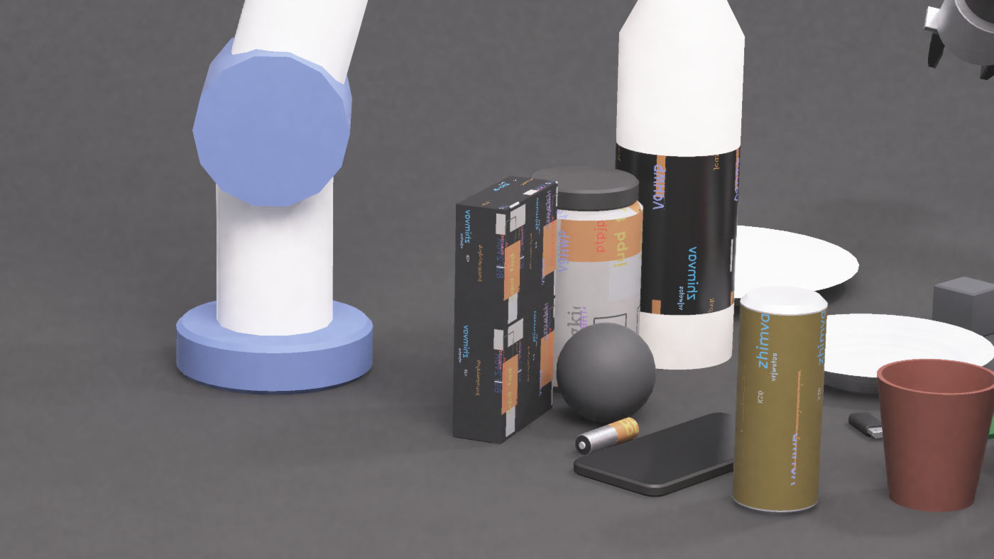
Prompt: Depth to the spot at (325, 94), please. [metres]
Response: It's about 2.1 meters away.

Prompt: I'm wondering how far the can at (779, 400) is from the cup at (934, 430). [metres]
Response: ~0.1 meters

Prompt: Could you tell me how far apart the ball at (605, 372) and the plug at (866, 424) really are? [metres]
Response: ~0.2 meters

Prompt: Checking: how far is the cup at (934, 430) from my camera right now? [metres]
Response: 1.9 meters or so.

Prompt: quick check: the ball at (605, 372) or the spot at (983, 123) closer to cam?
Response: Looks like the ball at (605, 372).

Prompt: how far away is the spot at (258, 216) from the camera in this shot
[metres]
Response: Around 2.1 meters.

